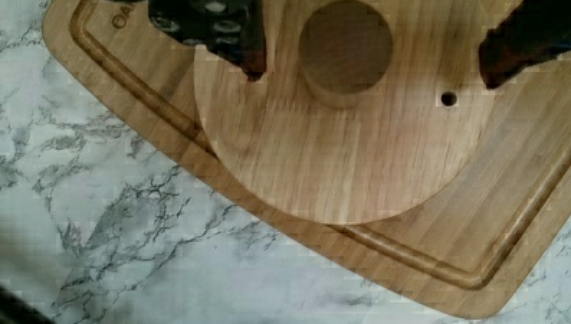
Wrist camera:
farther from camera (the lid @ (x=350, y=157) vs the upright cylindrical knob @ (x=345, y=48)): lid
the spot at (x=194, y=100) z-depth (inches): 9.6
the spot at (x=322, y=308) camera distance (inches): 10.3
